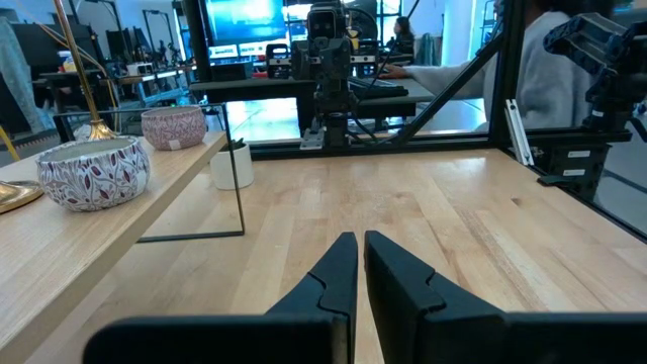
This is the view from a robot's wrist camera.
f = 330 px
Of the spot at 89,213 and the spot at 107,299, the spot at 89,213 is higher.
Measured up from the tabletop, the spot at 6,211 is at 0.151 m.
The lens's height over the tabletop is 0.243 m.
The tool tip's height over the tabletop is 0.180 m.
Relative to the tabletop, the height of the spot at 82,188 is 0.170 m.
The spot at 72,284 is 0.150 m above the tabletop.
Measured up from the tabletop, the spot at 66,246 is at 0.151 m.
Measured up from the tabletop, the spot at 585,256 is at 0.000 m.
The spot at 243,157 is 0.052 m above the tabletop.
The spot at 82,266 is 0.151 m above the tabletop.
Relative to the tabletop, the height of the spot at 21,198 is 0.155 m.
